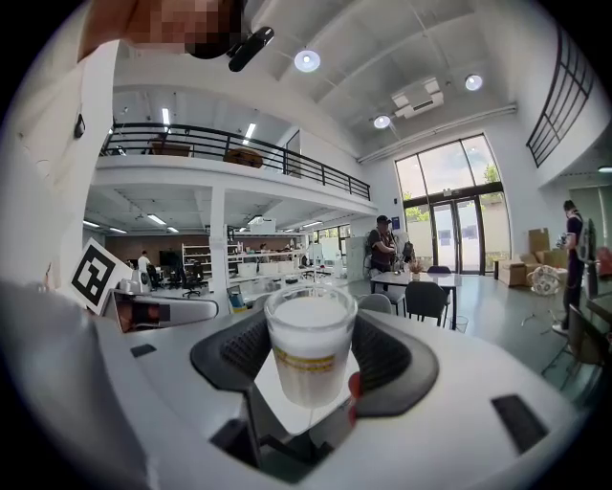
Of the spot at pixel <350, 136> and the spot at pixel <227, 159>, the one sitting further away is the spot at pixel <350, 136>.
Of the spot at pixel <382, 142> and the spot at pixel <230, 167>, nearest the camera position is the spot at pixel <230, 167>.
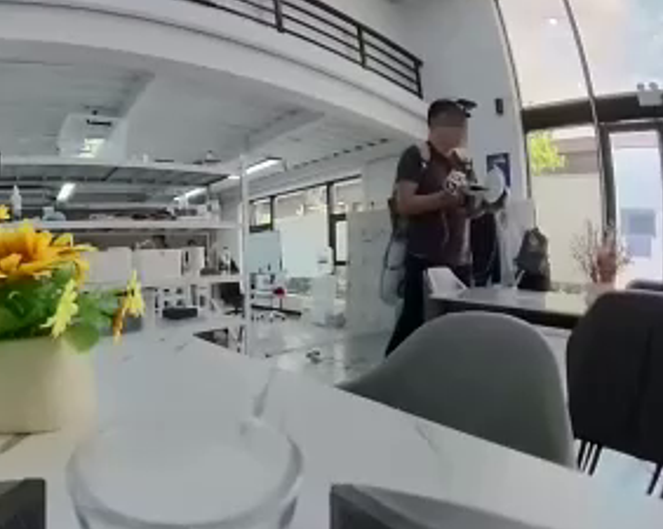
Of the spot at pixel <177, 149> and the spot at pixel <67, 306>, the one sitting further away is the spot at pixel <177, 149>.
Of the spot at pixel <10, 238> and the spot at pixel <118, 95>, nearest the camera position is the spot at pixel <10, 238>.
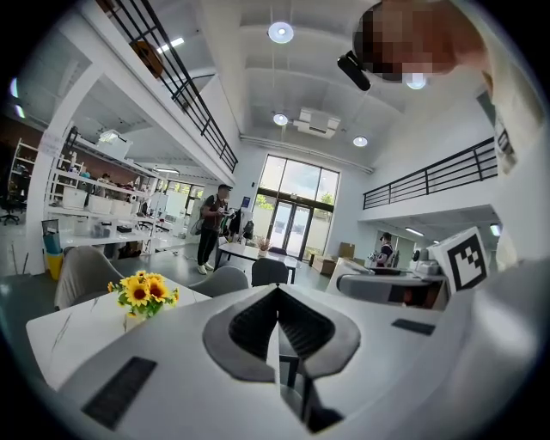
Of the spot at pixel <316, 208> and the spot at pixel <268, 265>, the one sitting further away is the spot at pixel <316, 208>.
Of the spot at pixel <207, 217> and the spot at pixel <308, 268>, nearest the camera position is the spot at pixel <207, 217>.
